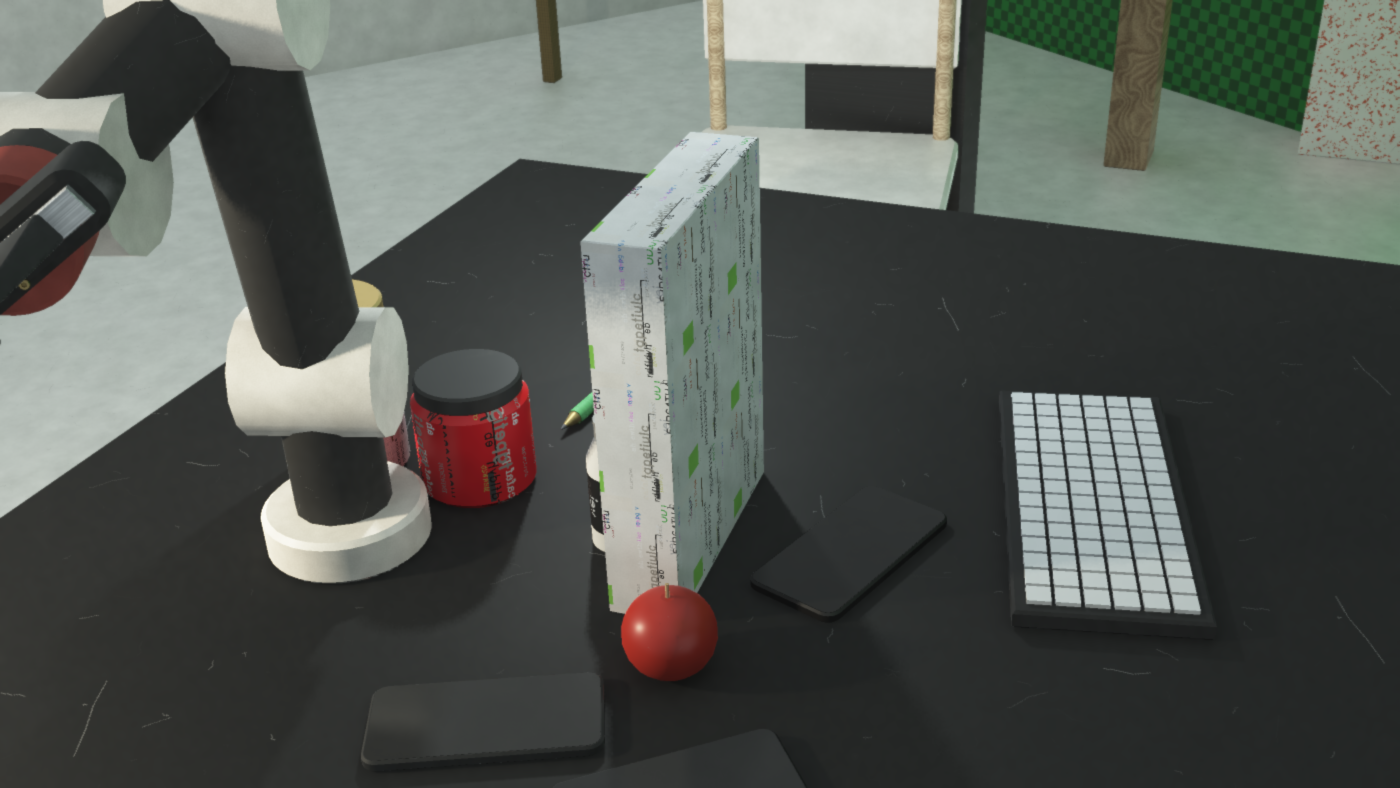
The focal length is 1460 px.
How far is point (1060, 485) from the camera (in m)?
1.088
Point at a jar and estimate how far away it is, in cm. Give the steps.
Position in the image: (473, 428)
Endpoints: (462, 350), (484, 506)
Span in pixels = √((484 − 462)² + (506 − 350)²) = 158 px
True span ≈ 12.2 cm
Distance = focal length × true span / span in pixels = 1460 × 12.2 / 158 = 112.7 cm
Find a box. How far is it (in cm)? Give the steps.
Position in the image: (677, 362)
Endpoints: (669, 153), (675, 584)
Span in pixels = √((675 − 669)² + (584 − 153)²) = 431 px
True span ≈ 28.7 cm
Distance = focal length × true span / span in pixels = 1460 × 28.7 / 431 = 97.2 cm
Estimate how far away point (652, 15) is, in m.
4.916
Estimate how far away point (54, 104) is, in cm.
78.5
